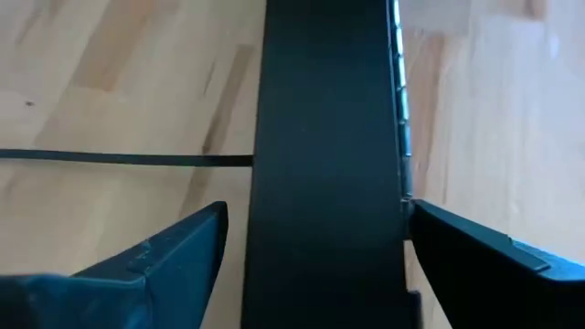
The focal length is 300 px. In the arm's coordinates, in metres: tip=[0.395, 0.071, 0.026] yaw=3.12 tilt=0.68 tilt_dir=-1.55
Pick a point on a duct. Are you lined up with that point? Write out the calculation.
Duct: pixel (325, 137)
Spot straight below the gripper: (319, 215)
Offset right in the picture ≈ 0.002 m
Offset up in the picture ≈ 0.026 m
Picture right, in the arm's axes = (cos(yaw), sin(yaw)) = (cos(3.12), sin(3.12)) = (-1.000, 0.022)
Picture up, in the arm's axes = (-sin(yaw), cos(yaw)) = (-0.022, -1.000)
Move = offset right × picture right + offset up × picture up = 0.002 × (-1.000, 0.022) + 0.026 × (-0.022, -1.000) = (-0.003, -0.026) m
Goal = tip + move = (0.395, 0.071) + (-0.003, -0.026) = (0.392, 0.045) m
Distance to move = √((-0.003)² + (-0.026)²) = 0.026 m
Lined up (within 0.02 m)? 0.026 ≥ 0.02, so no
